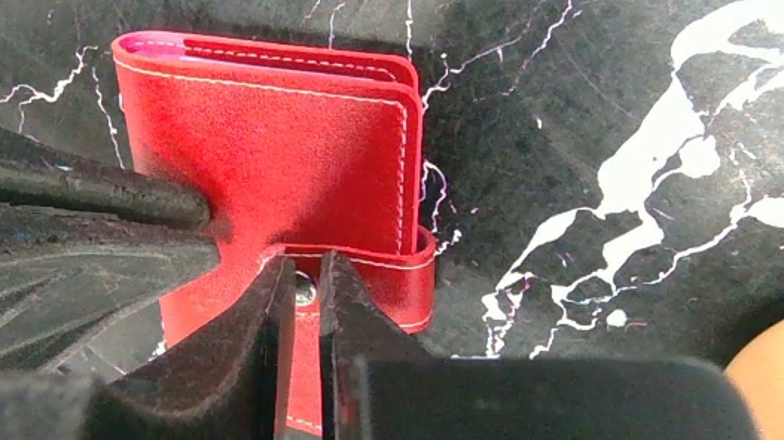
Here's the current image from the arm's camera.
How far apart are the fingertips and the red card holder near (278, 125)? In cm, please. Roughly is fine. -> approx. 3cm
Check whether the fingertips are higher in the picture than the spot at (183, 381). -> yes
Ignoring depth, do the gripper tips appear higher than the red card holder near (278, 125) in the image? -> no
